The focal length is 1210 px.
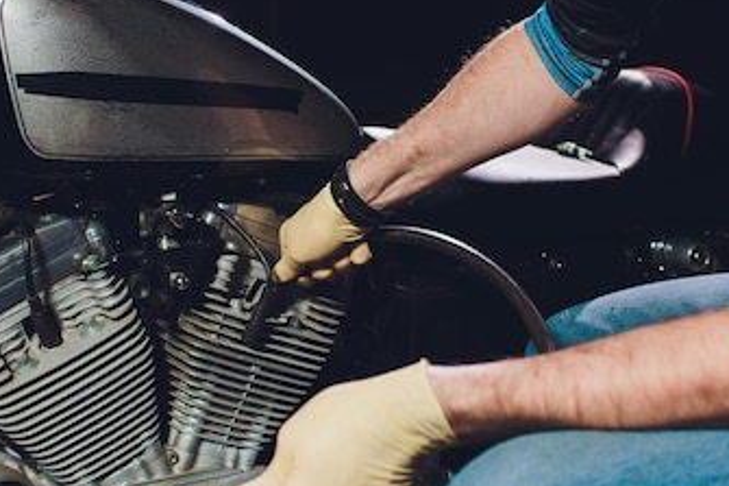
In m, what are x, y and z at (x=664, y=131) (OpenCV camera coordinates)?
(0.39, -0.14, 1.56)

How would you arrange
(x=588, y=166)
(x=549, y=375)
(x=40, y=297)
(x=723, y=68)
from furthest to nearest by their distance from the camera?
(x=723, y=68), (x=588, y=166), (x=40, y=297), (x=549, y=375)

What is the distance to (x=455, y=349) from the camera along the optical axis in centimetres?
152

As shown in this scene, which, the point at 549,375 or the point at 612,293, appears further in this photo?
the point at 612,293

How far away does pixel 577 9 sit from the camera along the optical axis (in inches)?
53.0

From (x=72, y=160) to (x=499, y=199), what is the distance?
523 millimetres

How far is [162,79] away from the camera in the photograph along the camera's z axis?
1.30 meters

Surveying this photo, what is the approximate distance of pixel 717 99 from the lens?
1.61 metres

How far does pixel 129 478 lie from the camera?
1.43 metres

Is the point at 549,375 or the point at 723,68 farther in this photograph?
the point at 723,68

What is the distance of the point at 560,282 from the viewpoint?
1.58 m

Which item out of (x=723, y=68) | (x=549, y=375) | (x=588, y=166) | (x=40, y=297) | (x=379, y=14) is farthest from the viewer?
(x=379, y=14)

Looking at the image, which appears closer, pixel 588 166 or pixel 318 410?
pixel 318 410

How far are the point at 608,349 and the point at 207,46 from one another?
593 mm

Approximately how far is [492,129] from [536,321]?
0.25 metres

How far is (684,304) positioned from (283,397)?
1.59ft

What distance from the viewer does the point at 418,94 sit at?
153 inches

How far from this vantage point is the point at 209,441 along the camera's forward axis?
1.46 m

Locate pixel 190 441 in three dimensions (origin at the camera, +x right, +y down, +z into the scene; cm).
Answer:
(-20, 23, 144)

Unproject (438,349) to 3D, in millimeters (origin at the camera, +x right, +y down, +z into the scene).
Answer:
(92, 133, 1510)

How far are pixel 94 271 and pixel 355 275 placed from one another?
0.31 meters

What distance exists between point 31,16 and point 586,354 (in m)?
0.66

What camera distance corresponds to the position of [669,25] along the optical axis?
2484mm
